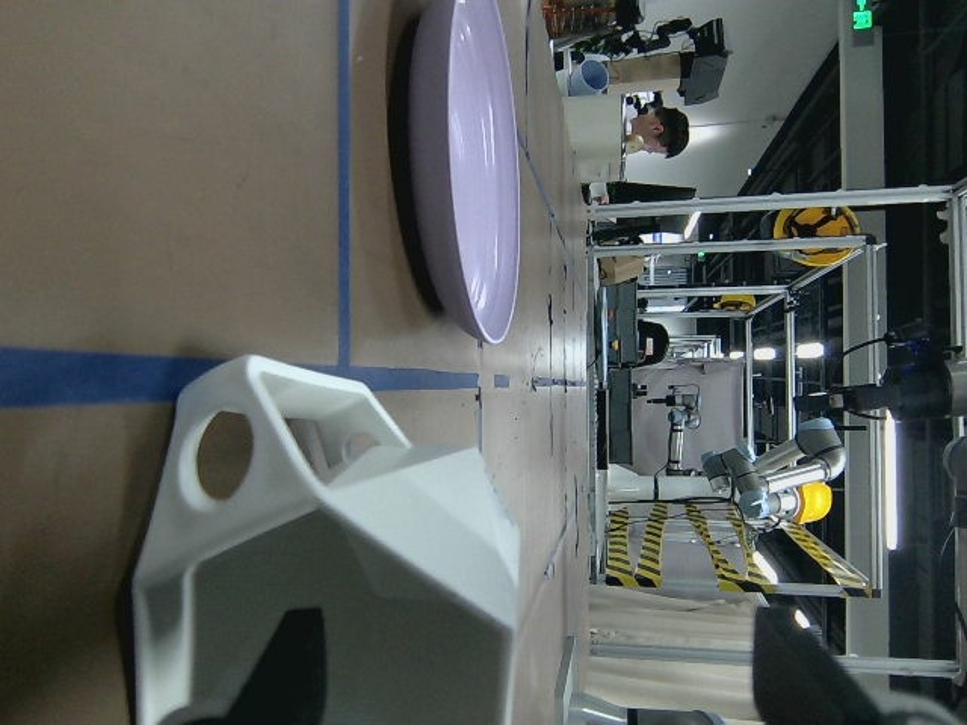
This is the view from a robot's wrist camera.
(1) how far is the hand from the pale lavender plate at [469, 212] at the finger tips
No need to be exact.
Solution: I'd put it at 31 cm.
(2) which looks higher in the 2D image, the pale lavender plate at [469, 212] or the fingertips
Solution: In the 2D image, the pale lavender plate at [469, 212] appears higher than the fingertips.
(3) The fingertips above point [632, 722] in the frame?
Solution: Yes.
